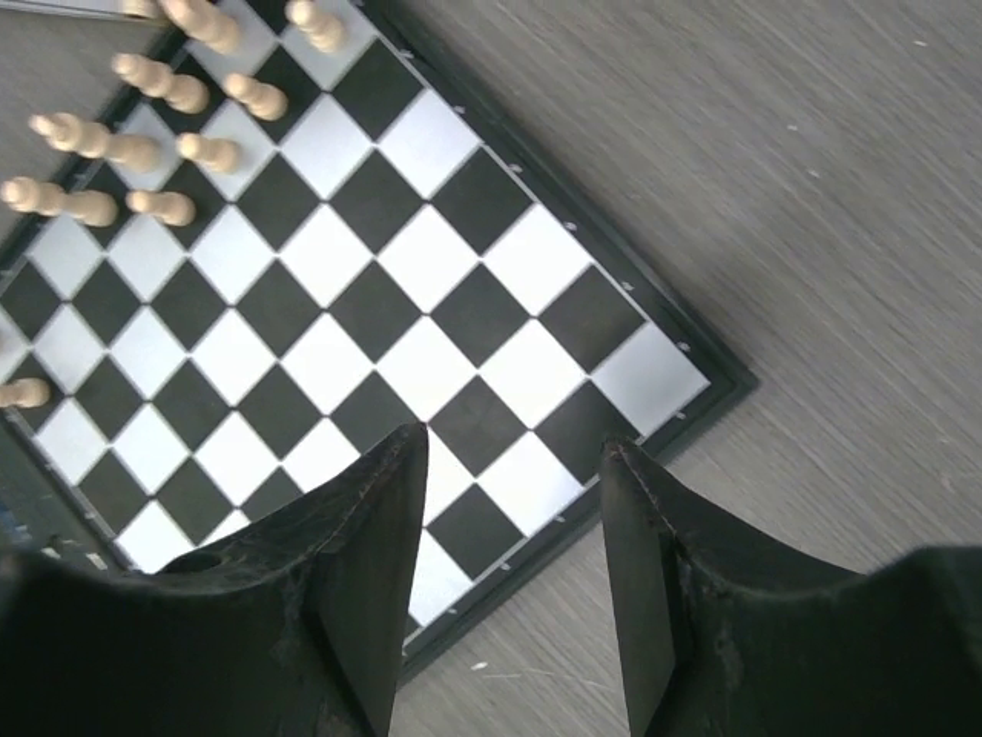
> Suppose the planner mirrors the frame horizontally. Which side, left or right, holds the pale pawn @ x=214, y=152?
Right.
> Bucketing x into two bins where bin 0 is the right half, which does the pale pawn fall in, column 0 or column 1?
Column 1.
